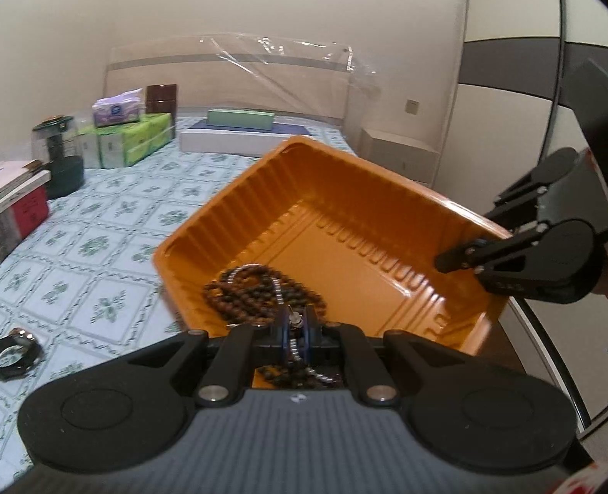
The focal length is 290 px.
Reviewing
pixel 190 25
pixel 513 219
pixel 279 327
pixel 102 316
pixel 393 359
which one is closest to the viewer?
pixel 393 359

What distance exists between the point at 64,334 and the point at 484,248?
1.188ft

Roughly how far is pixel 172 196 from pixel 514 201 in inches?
18.86

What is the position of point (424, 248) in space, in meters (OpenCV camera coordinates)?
(0.105, 0.001, 0.234)

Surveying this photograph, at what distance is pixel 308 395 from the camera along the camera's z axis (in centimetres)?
6.1

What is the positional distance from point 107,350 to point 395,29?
191.3 cm

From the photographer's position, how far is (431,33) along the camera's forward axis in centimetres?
127.7

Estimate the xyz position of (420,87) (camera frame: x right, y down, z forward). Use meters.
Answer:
(0.739, -0.992, 1.490)

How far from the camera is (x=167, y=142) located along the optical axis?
28.55 inches

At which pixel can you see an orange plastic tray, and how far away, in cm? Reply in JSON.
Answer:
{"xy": [344, 183], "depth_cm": 27.3}

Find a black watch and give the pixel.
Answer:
(17, 354)

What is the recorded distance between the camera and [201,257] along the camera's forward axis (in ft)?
0.925

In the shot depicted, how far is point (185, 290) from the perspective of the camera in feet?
0.740

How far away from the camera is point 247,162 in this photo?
2.097ft

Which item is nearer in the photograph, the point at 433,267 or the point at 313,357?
the point at 313,357

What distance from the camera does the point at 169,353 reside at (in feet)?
0.255

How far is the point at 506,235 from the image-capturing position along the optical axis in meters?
0.169

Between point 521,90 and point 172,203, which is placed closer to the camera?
point 172,203
